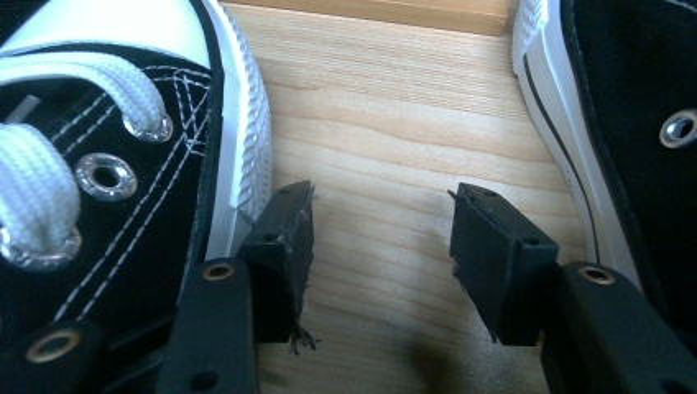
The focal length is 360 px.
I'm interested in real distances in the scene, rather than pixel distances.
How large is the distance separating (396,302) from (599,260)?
0.059m

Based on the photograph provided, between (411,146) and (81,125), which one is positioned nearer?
(81,125)

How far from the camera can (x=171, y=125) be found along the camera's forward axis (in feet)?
0.265

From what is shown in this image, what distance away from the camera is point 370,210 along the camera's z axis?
0.116 m

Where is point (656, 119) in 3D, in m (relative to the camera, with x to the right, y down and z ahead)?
(0.069, -0.017, 0.079)

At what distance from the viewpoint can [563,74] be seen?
0.367 ft

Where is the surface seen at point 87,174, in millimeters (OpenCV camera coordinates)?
(-46, -4, 63)

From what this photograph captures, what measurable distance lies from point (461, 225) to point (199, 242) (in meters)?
0.060

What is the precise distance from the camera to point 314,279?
0.105 meters

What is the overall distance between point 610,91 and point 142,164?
4.54 inches

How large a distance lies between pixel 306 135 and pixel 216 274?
0.077 metres

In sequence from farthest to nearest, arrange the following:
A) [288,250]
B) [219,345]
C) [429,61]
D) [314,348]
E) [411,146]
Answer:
[429,61], [411,146], [314,348], [288,250], [219,345]

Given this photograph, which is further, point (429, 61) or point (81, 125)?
point (429, 61)

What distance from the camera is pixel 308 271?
0.332ft

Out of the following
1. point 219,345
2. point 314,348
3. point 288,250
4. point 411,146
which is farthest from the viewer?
point 411,146

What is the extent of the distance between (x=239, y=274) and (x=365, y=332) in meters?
0.047

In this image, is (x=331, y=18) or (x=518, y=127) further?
(x=331, y=18)

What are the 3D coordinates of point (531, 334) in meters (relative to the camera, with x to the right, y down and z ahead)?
(0.037, 0.028, 0.072)

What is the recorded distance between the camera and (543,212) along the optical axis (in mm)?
117

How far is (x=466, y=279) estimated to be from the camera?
0.093 m

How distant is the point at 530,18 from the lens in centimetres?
13.4

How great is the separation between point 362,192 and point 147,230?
0.067m

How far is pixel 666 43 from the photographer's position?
8.4cm
